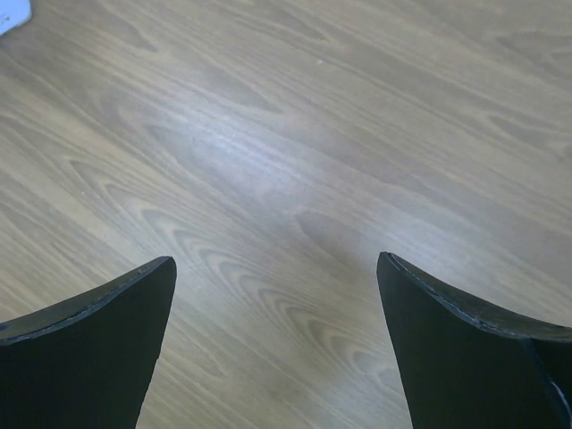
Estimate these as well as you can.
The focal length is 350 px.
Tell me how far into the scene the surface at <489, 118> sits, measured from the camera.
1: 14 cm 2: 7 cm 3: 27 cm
3: 27 cm
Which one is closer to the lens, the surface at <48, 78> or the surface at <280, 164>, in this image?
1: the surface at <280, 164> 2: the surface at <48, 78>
1: the surface at <280, 164>
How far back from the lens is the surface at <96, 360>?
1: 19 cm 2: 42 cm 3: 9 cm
3: 9 cm
